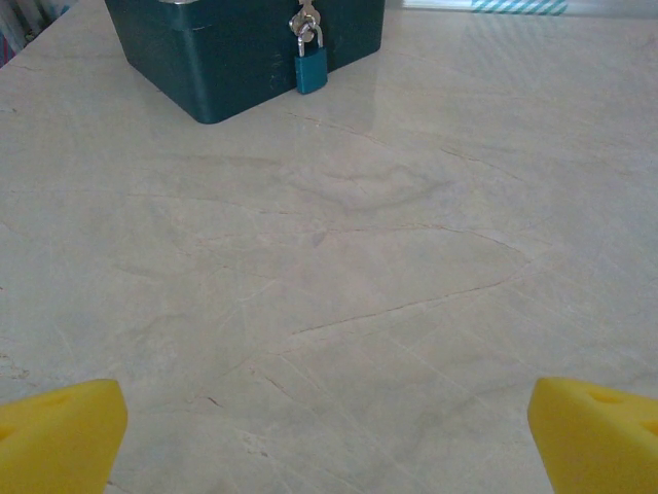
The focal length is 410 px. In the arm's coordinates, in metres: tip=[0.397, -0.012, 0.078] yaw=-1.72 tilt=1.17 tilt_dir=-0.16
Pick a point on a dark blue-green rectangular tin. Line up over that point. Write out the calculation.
Dark blue-green rectangular tin: at (226, 57)
Going straight down, the gripper lands at: (321, 466)
Error right in the image ~ -0.057 m
Error up in the image ~ 0.209 m
Image right, in the arm's axes = (cos(yaw), sin(yaw)) = (cos(-1.72), sin(-1.72)) = (-0.149, -0.989)
Image up, in the arm's axes = (-sin(yaw), cos(yaw)) = (0.989, -0.149)
Move = error right * image right + error up * image up = -0.057 * (-0.149, -0.989) + 0.209 * (0.989, -0.149) = (0.215, 0.025) m
Goal = tip + move = (0.397, -0.012) + (0.215, 0.025) = (0.612, 0.013) m
Length of the move = sqrt(0.215**2 + 0.025**2) = 0.216 m
Lined up before the move (within 0.02 m)? 0.216 >= 0.02, so no
